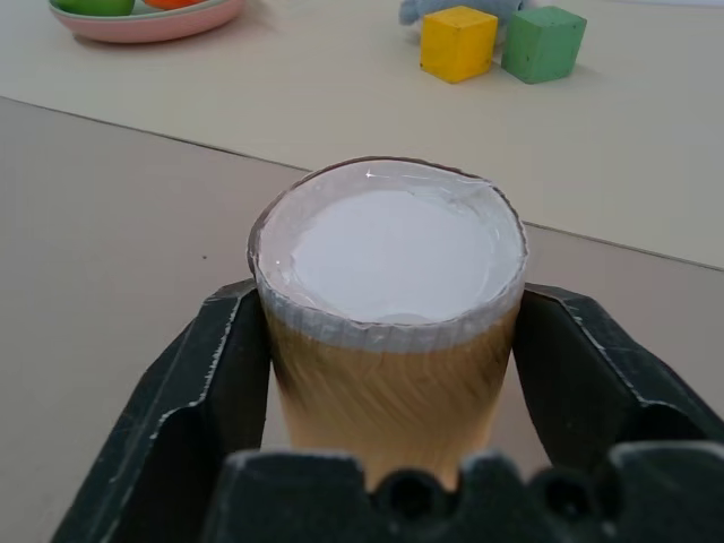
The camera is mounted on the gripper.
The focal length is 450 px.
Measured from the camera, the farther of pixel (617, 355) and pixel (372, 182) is pixel (372, 182).
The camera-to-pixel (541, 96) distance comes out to 331 millimetres.
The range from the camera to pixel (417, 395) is 77 millimetres.
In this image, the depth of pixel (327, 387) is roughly 79 millimetres.
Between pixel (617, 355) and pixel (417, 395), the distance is 31 millimetres.
